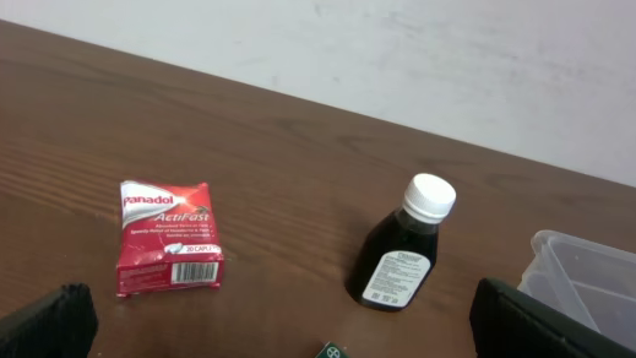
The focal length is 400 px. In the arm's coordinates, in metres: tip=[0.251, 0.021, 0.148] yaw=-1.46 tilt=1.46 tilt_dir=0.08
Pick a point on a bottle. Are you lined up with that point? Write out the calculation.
Bottle: at (397, 256)
Spot straight below the gripper: below the image
Offset right in the image ~ 0.114 m
Offset up in the image ~ 0.135 m
Image right, in the arm's axes = (cos(yaw), sin(yaw)) = (cos(-1.46), sin(-1.46)) = (0.111, -0.994)
Image up, in the arm's axes = (-sin(yaw), cos(yaw)) = (0.994, 0.111)
Move = offset right * image right + offset up * image up = 0.114 * (0.111, -0.994) + 0.135 * (0.994, 0.111) = (0.147, -0.098) m
New position = tip + move = (0.251, 0.021) + (0.147, -0.098) = (0.398, -0.077) m
Distance to move = sqrt(0.147**2 + (-0.098)**2) = 0.177 m
Lined up (within 0.02 m)? 0.177 >= 0.02, so no
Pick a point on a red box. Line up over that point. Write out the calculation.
Red box: at (170, 259)
Spot straight below the gripper: below the image
Offset right in the image ~ -0.038 m
Offset up in the image ~ 0.126 m
Image right, in the arm's axes = (cos(yaw), sin(yaw)) = (cos(-1.46), sin(-1.46)) = (0.111, -0.994)
Image up, in the arm's axes = (-sin(yaw), cos(yaw)) = (0.994, 0.111)
Move = offset right * image right + offset up * image up = -0.038 * (0.111, -0.994) + 0.126 * (0.994, 0.111) = (0.121, 0.052) m
New position = tip + move = (0.251, 0.021) + (0.121, 0.052) = (0.372, 0.073) m
Distance to move = sqrt(0.121**2 + 0.052**2) = 0.132 m
Lined up already (within 0.02 m)? 0.132 >= 0.02, so no
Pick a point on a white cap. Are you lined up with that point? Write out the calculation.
White cap: at (430, 195)
Spot straight below the gripper: below the image
Offset right in the image ~ 0.116 m
Offset up in the image ~ 0.141 m
Image right, in the arm's axes = (cos(yaw), sin(yaw)) = (cos(-1.46), sin(-1.46)) = (0.111, -0.994)
Image up, in the arm's axes = (-sin(yaw), cos(yaw)) = (0.994, 0.111)
Move = offset right * image right + offset up * image up = 0.116 * (0.111, -0.994) + 0.141 * (0.994, 0.111) = (0.153, -0.100) m
New position = tip + move = (0.251, 0.021) + (0.153, -0.100) = (0.404, -0.079) m
Distance to move = sqrt(0.153**2 + (-0.100)**2) = 0.183 m
Lined up (within 0.02 m)? 0.183 >= 0.02, so no
